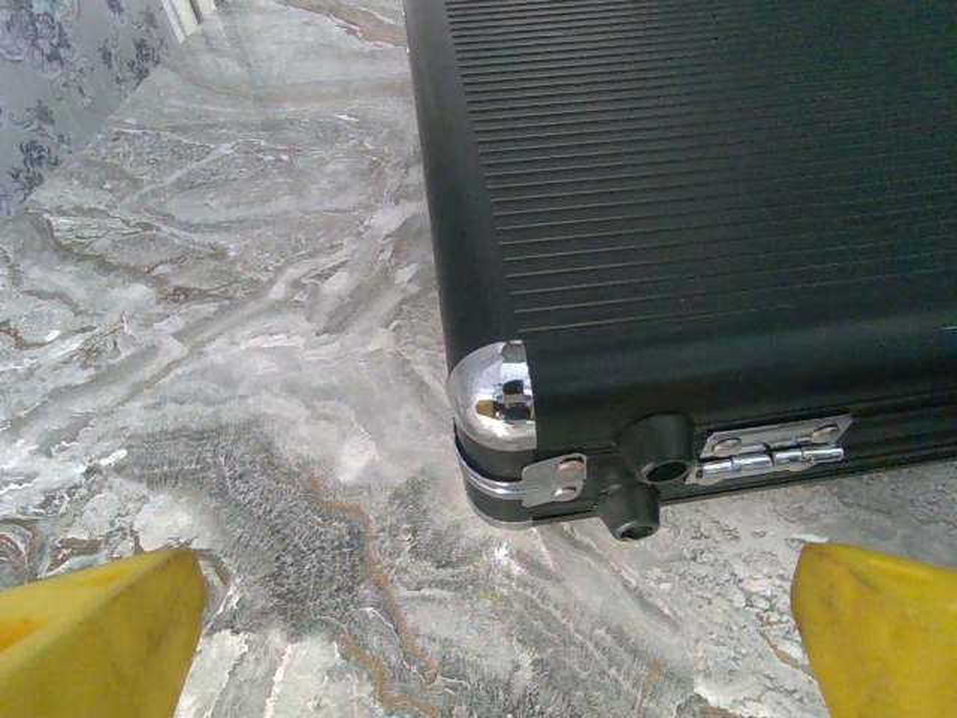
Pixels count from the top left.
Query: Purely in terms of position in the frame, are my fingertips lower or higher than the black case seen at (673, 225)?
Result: lower
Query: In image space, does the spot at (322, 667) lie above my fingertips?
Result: no
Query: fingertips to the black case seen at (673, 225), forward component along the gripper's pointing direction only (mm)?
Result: 61 millimeters
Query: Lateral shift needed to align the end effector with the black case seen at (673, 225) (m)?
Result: right 0.039 meters
